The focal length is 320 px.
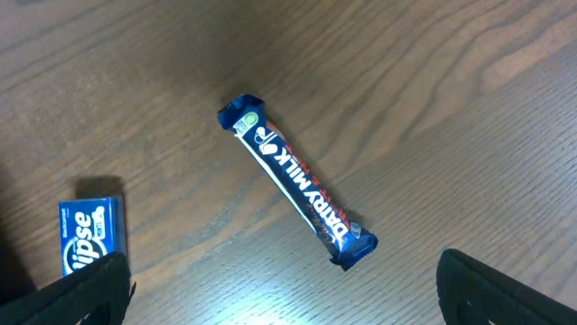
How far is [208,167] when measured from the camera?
0.24 meters

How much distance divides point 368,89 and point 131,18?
0.20 meters

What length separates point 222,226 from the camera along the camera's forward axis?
0.24 metres

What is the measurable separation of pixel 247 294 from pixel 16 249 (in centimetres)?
18.4

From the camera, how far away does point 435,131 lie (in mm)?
252

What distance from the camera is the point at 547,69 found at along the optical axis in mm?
257

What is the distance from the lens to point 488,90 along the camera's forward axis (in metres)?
0.26

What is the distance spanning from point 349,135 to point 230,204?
0.354 ft

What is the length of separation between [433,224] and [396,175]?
0.160 feet

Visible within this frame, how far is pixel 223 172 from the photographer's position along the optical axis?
0.805 feet

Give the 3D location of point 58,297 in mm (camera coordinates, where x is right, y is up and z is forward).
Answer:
(-52, -30, 68)

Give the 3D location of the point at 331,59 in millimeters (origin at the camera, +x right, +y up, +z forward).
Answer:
(34, 82, 251)

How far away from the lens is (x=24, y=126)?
241 millimetres

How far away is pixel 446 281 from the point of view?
0.09m

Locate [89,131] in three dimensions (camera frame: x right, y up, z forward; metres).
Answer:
(-0.158, 0.025, 0.243)

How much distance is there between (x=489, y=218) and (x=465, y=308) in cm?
20.6

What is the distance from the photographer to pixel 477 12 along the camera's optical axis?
25.7cm

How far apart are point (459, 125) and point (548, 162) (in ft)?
0.25
